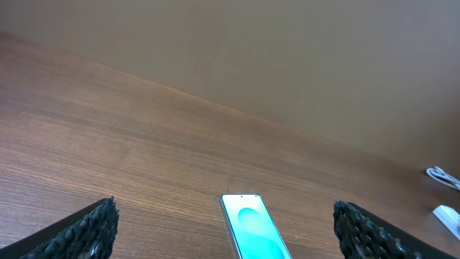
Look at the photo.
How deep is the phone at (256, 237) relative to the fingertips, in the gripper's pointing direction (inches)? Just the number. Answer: 5.4
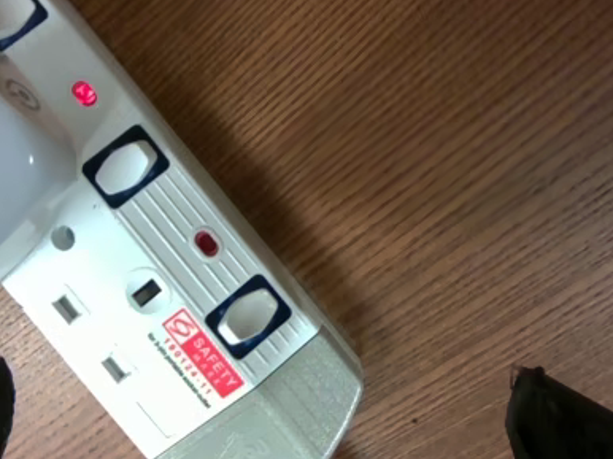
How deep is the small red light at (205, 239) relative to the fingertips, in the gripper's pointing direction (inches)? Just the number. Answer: 2.2
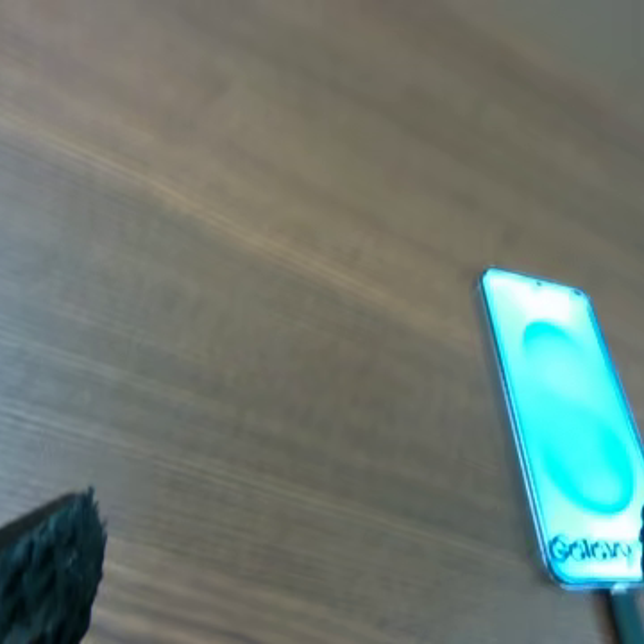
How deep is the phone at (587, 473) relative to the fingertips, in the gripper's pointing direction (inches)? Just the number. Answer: 4.7
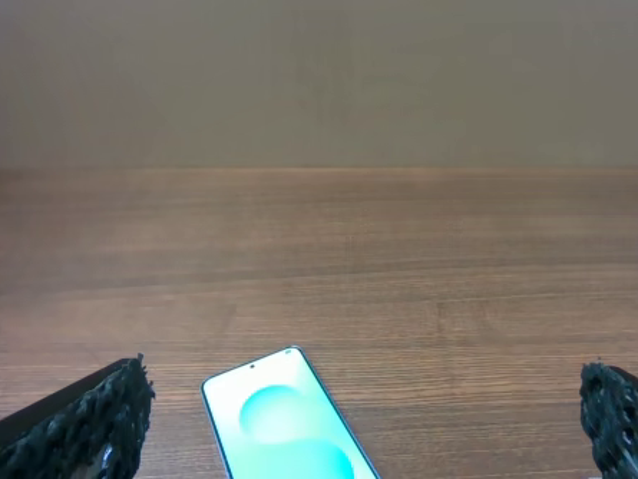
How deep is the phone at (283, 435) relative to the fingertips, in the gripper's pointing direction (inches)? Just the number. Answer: 4.6
